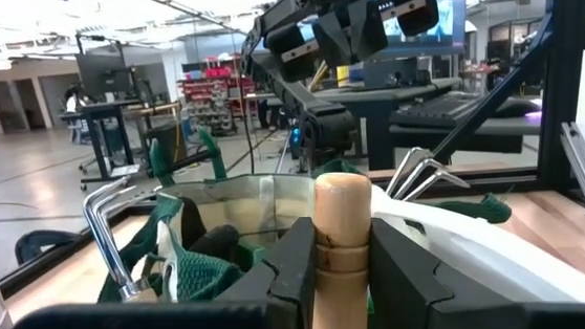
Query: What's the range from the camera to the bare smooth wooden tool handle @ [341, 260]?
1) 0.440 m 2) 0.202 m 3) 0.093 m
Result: 3)
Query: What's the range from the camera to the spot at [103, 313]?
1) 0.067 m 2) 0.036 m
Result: 2)
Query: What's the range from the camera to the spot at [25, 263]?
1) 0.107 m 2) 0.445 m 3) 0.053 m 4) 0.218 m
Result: 2)
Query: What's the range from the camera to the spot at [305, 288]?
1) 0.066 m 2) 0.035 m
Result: 1)
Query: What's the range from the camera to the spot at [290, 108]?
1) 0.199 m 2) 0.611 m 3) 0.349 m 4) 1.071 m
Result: 2)
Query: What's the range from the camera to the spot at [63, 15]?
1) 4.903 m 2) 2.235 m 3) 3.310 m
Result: 1)
